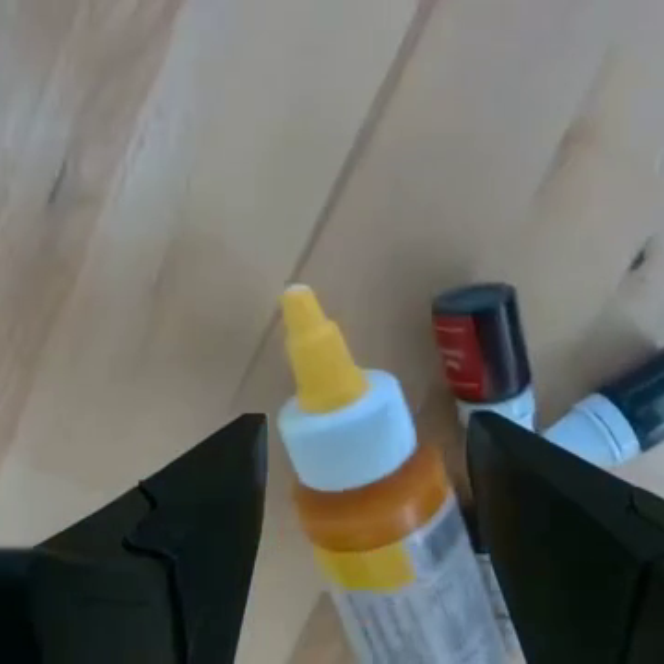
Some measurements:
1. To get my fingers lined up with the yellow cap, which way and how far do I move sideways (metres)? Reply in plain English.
Looks like 0.008 m left.
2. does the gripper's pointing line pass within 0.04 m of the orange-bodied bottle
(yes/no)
yes
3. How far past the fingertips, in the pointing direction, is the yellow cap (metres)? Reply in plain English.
0.012 m or so.
